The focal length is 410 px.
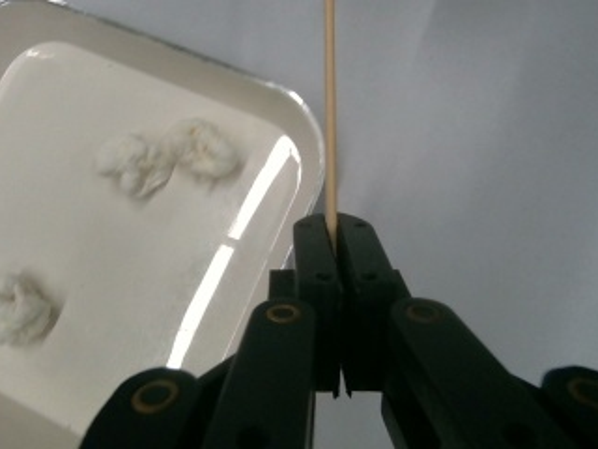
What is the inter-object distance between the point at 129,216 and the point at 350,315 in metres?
0.107

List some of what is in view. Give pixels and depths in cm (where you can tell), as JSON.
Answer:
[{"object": "white square tray", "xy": [309, 163], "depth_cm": 14.8}, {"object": "thin wooden stick", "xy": [327, 113]}]

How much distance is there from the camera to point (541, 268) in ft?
0.477

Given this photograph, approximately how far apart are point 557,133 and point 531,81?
2.2cm

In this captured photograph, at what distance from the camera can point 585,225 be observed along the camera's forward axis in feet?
0.480

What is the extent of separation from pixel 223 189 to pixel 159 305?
0.161 feet

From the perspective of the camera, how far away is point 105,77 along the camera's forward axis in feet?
0.530

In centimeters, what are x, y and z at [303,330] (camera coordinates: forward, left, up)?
(6.7, -0.1, -1.7)

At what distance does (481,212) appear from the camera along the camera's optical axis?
5.87 inches

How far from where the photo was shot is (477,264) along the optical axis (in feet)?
0.481

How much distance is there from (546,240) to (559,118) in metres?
0.046

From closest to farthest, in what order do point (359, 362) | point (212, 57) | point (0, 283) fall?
point (359, 362)
point (0, 283)
point (212, 57)

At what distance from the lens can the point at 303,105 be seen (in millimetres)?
137

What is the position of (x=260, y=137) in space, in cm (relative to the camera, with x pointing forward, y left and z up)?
(15.4, 1.5, 3.3)

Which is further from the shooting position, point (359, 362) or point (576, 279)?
point (576, 279)

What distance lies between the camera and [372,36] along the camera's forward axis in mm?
160

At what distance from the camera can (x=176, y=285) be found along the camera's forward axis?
15.0 centimetres
